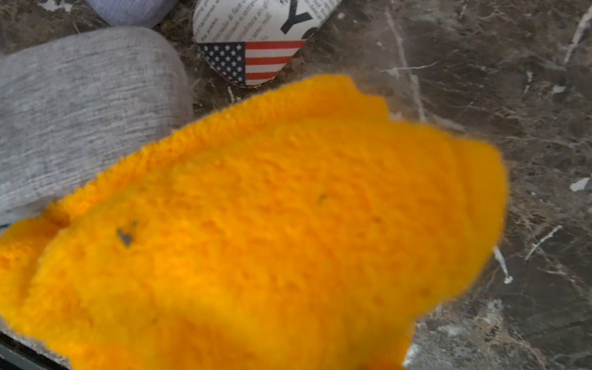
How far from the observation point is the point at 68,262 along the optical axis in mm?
65

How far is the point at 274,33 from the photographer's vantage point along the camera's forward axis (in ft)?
0.60

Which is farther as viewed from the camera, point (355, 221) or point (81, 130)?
point (81, 130)

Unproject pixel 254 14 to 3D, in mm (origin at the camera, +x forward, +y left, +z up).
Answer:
(178, 23, 87)

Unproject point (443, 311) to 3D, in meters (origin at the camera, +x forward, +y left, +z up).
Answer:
(0.245, -0.089, -0.073)

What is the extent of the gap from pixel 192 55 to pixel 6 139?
0.14 metres

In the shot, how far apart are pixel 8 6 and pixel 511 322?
38.3 cm

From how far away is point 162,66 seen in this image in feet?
0.34

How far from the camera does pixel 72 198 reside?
91 millimetres

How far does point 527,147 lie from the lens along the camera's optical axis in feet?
0.77

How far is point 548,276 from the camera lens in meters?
0.25

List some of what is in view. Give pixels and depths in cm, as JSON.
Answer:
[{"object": "bunched orange cloth", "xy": [249, 234], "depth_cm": 6.0}]

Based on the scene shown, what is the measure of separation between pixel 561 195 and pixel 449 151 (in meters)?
0.20

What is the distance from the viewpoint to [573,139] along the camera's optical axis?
23.7cm

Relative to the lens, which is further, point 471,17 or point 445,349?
point 445,349

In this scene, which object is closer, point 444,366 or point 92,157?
point 92,157

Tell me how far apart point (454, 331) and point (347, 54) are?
0.582 feet

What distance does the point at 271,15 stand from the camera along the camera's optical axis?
7.12 inches
